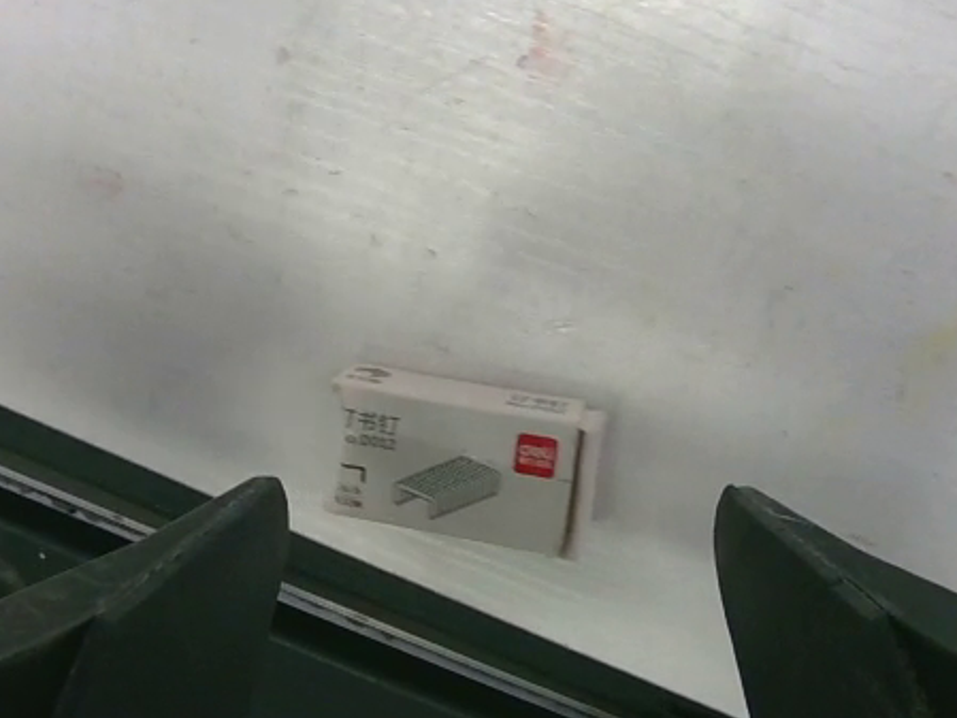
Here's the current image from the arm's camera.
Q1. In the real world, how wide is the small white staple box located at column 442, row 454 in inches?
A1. 1.3 inches

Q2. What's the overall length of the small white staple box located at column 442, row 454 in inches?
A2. 2.0 inches

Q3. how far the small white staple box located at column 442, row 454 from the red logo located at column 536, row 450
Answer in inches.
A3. 0.8 inches

